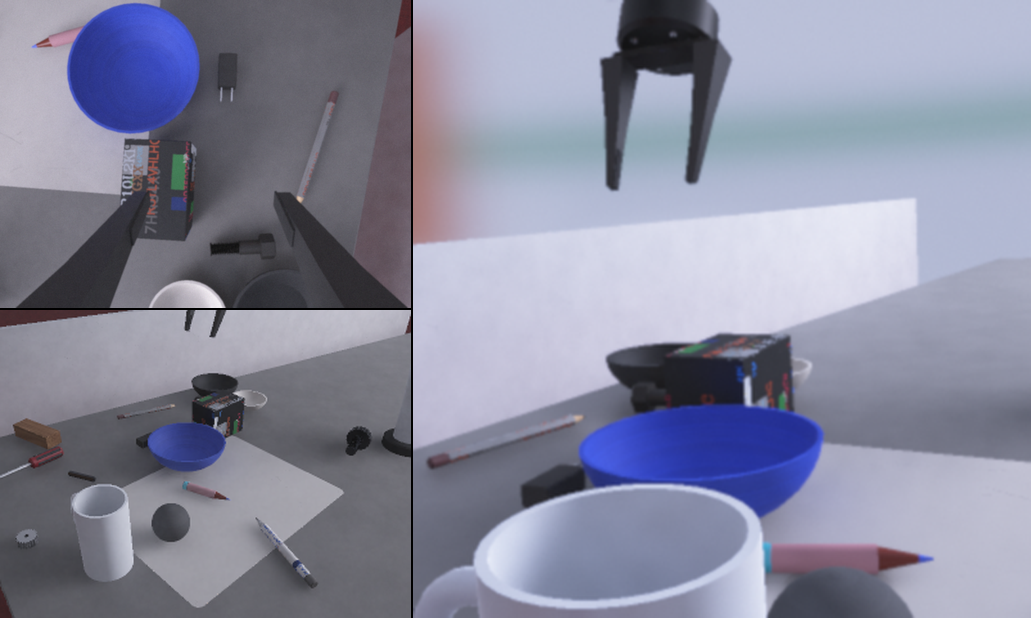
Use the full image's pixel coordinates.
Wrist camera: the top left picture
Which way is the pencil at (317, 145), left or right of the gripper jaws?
From what I can see, right.
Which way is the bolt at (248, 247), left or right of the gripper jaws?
From what I can see, right.
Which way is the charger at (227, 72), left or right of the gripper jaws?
From what I can see, right.
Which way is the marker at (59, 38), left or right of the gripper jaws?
From what I can see, left.
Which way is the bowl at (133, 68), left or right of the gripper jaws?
From what I can see, left.
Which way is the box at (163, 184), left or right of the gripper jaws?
From what I can see, left.
